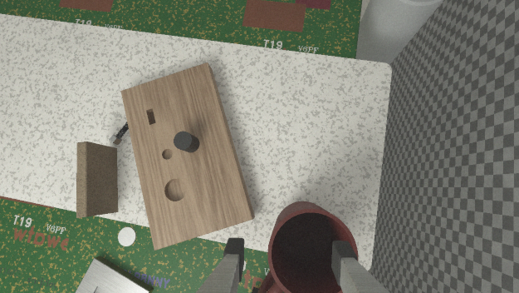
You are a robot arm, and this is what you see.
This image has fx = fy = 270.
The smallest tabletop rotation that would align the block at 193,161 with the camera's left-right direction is 73 degrees.
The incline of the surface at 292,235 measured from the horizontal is 0 degrees.
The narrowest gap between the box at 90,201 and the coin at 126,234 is 2.1 cm.
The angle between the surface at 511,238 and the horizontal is 90 degrees.
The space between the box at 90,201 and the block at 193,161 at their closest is 3.2 cm.
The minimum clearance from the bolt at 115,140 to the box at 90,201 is 0.5 cm.
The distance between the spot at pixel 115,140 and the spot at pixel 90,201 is 8.4 cm.
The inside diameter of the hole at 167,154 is 1.3 cm.
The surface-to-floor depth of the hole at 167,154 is 0.7 cm.
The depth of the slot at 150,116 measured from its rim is 1.0 cm.
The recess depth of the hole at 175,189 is 0.9 cm.
